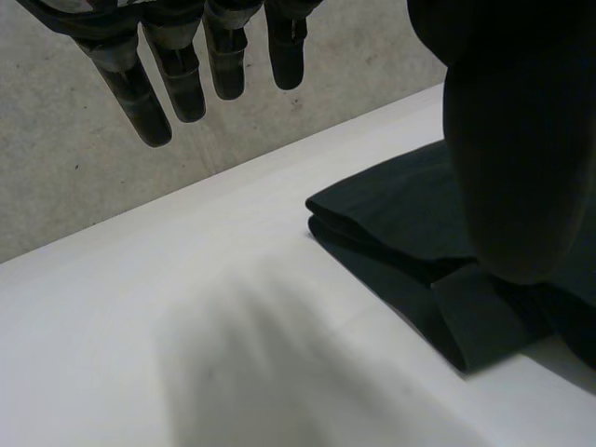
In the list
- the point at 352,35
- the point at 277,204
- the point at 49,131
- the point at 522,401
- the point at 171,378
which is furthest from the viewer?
the point at 352,35

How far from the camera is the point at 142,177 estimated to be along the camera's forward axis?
64.7 cm

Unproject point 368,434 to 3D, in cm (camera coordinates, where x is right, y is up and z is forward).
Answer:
(2.9, -8.8, 15.3)

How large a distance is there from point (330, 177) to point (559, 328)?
0.346m

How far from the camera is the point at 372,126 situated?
70.8cm

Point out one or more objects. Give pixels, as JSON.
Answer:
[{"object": "shorts", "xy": [391, 214]}]

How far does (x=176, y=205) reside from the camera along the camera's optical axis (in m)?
0.583

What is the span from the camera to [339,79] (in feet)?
2.547

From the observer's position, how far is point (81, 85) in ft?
1.875

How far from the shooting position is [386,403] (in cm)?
16.4

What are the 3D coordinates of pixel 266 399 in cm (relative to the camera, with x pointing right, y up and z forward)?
(-1.6, -8.9, 18.7)

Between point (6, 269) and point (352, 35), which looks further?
point (352, 35)

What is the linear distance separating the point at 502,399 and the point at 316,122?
69.4 cm

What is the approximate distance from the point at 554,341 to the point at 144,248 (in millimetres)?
420

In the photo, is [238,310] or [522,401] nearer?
[522,401]

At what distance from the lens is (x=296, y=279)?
11.13 inches

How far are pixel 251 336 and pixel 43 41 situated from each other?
57.5 cm

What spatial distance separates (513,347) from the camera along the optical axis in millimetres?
168
